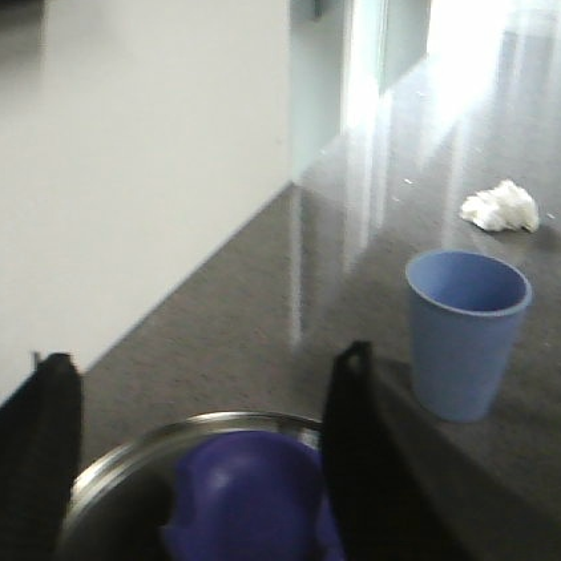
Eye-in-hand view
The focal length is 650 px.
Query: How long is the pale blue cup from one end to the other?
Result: roughly 122 mm
